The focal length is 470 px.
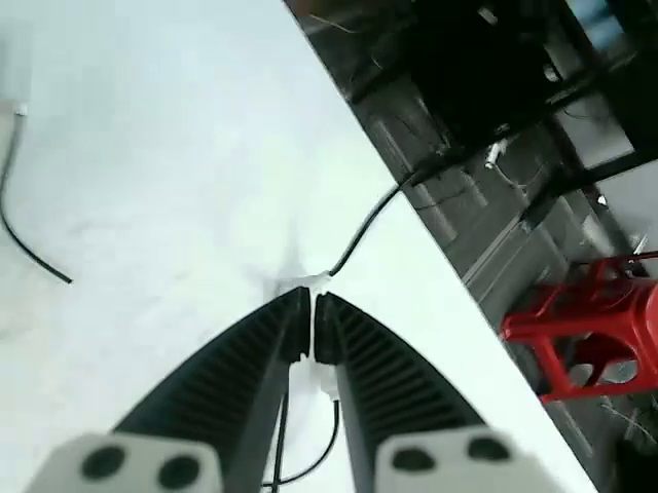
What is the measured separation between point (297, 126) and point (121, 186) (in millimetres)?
186

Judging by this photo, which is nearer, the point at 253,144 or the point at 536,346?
the point at 253,144

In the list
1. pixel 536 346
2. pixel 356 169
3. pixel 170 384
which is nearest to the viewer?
pixel 170 384

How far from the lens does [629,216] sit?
6.623ft

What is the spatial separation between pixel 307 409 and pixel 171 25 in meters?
0.363

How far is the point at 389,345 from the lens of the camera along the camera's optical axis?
11.5 centimetres

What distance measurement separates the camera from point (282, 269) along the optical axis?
41.0 cm

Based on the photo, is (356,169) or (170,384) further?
(356,169)

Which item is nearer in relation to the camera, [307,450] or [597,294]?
[307,450]

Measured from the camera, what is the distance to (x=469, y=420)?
9.1cm

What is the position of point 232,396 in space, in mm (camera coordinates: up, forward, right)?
(-31, 93, -18)

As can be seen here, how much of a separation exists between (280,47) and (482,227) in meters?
1.415

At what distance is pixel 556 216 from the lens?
202.9 centimetres

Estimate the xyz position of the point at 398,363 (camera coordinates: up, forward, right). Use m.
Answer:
(-0.029, 0.108, 0.017)

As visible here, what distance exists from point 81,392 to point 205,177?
0.622 feet

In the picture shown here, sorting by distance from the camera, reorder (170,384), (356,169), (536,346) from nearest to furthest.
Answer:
(170,384), (356,169), (536,346)

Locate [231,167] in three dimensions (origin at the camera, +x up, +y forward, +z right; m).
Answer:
(0.065, 0.418, -0.082)

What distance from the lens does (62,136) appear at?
354 mm

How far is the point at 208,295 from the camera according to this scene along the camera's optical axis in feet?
1.199

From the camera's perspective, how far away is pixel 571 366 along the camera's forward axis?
1.735 m

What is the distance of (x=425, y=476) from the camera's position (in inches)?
3.05

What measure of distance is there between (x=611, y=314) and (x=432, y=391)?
5.361 ft

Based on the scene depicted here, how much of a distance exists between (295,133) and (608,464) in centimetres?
192.8
